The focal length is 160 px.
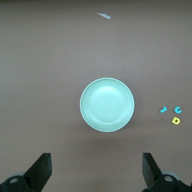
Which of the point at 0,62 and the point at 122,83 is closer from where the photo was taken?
the point at 122,83

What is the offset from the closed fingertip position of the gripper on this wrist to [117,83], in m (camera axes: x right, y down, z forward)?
(0.077, -0.108, 0.397)

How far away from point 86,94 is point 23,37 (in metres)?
0.323

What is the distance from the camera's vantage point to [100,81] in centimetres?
56.3

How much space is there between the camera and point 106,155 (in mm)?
595

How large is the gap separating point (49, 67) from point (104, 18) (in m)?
0.276

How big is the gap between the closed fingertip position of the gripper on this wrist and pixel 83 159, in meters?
0.482

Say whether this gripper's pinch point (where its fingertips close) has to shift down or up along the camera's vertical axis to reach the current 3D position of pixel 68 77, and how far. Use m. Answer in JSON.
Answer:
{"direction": "up", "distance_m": 0.134}

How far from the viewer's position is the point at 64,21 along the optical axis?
58.5 cm

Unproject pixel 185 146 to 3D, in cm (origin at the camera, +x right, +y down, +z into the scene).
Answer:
(34.2, 19.3, 56.1)

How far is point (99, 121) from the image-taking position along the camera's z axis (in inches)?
22.92

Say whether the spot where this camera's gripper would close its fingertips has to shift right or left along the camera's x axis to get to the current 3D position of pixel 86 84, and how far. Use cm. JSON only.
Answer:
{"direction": "left", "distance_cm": 3.5}

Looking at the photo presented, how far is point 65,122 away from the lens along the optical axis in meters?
0.606

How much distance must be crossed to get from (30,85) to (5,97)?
0.112 metres

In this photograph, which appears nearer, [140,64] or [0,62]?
[140,64]

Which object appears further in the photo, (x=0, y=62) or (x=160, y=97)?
(x=0, y=62)

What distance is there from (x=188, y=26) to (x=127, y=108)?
369 mm

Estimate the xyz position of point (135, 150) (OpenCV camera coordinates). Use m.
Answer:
(0.151, 0.210, 0.582)

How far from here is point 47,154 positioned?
0.145 metres

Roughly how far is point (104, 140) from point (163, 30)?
0.463 metres

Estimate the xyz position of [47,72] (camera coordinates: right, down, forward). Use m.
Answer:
(-0.185, -0.088, 0.603)

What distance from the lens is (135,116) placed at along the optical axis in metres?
0.576

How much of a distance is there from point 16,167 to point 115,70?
547mm

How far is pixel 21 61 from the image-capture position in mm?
611

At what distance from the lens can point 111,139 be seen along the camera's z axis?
590 mm
